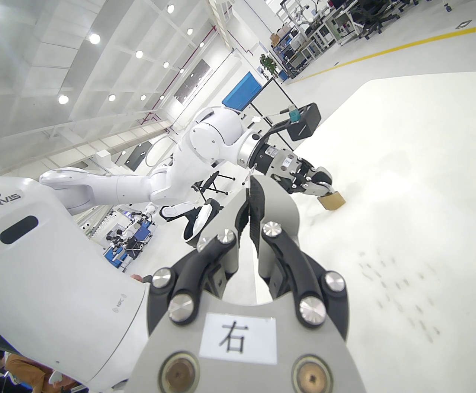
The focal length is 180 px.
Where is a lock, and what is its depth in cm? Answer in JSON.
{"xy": [332, 201], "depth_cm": 33.7}
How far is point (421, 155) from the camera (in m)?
0.276
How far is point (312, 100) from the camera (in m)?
3.194
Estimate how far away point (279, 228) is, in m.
0.087
